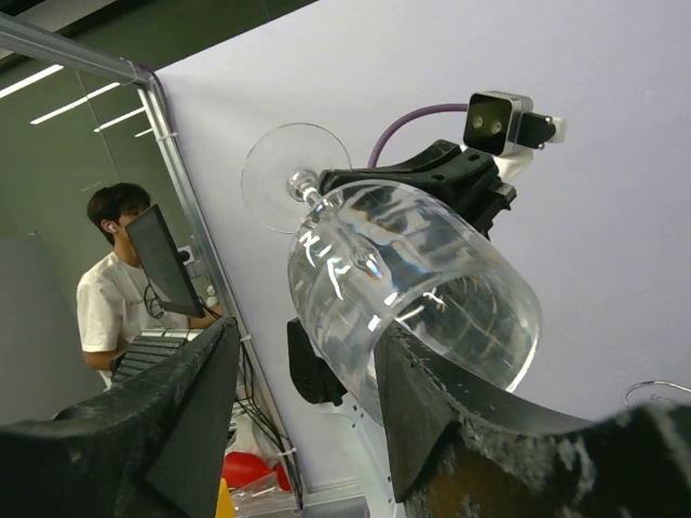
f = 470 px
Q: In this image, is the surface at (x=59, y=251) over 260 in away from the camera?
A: No.
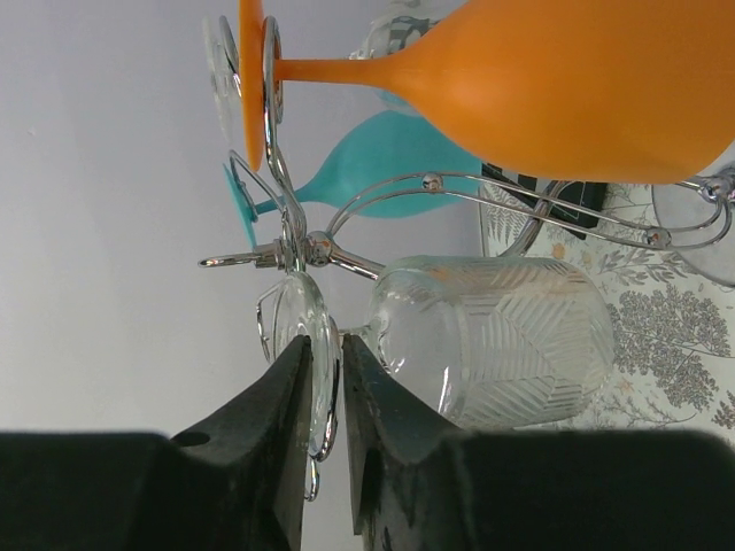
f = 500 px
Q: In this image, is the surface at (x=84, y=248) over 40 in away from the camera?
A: No.
